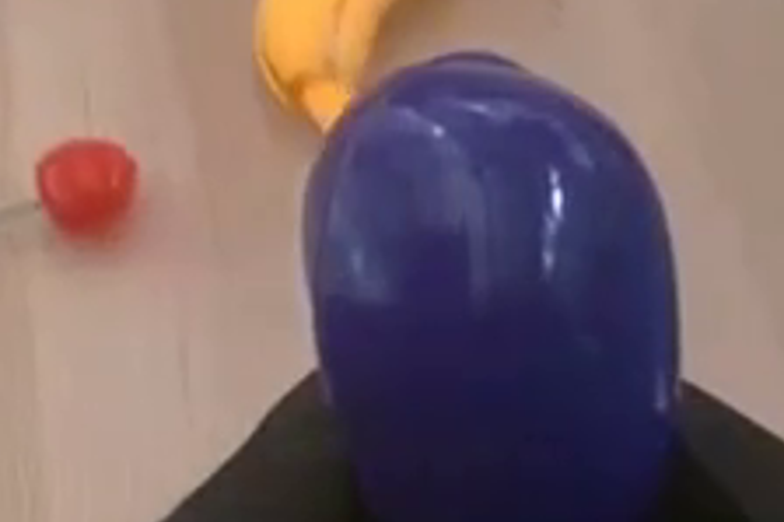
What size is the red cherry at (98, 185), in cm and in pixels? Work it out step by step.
True size ≈ 2.4 cm
Edge pixels: (36, 185), (134, 185)
Apparent size = 134 - 36 = 98 px
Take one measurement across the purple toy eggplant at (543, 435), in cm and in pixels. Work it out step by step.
True size ≈ 2.3 cm
Edge pixels: (353, 465), (668, 417)
Apparent size = √((668 - 353)² + (465 - 417)²) = 319 px
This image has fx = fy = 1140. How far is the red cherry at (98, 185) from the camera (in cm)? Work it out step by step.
Depth = focal length · true size / apparent size = 1140 · 2.4 / 98 = 27.9 cm
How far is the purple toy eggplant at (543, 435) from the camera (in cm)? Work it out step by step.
Depth = focal length · true size / apparent size = 1140 · 2.3 / 319 = 8.2 cm
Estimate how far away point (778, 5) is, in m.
0.354
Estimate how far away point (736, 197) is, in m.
0.318
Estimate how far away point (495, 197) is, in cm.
7.9
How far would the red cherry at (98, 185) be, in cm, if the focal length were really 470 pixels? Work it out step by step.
Depth = focal length · true size / apparent size = 470 · 2.4 / 98 = 11.5 cm
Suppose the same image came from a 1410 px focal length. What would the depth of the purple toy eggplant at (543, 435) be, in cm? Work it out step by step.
Depth = focal length · true size / apparent size = 1410 · 2.3 / 319 = 10.2 cm
